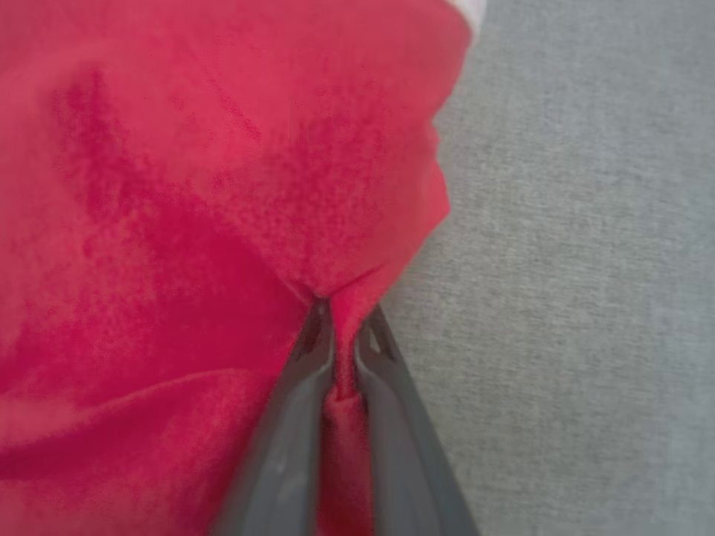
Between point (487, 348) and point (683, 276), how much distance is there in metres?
0.066

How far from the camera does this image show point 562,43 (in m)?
0.122

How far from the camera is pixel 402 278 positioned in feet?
0.352

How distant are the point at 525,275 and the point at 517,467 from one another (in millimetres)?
56

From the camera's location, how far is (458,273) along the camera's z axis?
108 mm

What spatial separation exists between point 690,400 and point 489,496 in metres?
0.068

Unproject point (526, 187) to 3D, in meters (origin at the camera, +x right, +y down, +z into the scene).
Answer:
(0.052, -0.024, 0.112)

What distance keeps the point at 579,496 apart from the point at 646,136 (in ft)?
0.373

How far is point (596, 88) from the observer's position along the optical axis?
0.119 meters

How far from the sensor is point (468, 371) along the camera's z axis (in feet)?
0.340

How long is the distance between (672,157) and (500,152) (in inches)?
2.22

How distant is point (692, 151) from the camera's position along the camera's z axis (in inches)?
4.55

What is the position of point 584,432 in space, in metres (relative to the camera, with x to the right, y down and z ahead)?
(0.067, 0.048, 0.102)

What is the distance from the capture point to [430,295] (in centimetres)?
10.7

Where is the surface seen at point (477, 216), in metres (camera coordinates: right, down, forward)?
(0.036, -0.016, 0.111)

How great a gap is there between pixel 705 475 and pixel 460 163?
12.2cm

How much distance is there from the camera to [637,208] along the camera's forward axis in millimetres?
112

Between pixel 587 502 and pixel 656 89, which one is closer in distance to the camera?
pixel 587 502

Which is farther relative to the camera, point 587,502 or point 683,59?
point 683,59

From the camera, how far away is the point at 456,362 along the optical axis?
0.104 metres
